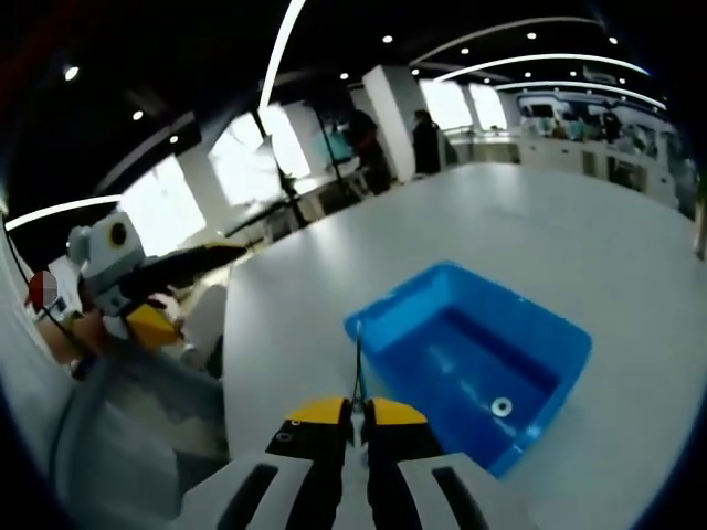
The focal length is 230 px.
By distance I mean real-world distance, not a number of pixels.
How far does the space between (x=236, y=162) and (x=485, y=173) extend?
12.166 feet

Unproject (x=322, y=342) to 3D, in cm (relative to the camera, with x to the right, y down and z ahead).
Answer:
(-4.0, 7.0, 26.8)

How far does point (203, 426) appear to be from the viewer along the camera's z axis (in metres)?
0.19

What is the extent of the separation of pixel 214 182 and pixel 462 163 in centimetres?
354.0

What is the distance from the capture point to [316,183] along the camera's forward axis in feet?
6.85

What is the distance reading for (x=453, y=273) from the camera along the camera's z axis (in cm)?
21.5

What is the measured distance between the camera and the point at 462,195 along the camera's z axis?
0.56 meters

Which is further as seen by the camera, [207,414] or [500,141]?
[500,141]

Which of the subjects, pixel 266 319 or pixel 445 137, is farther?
pixel 445 137

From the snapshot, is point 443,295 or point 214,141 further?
point 214,141

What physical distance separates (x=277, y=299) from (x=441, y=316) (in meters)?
0.28

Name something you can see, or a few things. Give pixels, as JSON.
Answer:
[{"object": "tweezers", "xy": [358, 358]}]

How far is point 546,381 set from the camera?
0.419 ft

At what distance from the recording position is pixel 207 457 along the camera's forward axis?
6.17 inches

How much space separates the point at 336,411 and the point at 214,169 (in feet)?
13.51

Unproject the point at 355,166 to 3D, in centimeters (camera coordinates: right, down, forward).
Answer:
(-0.9, -113.4, 206.3)

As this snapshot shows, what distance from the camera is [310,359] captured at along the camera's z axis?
25.0cm

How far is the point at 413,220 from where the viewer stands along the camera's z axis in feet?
1.64
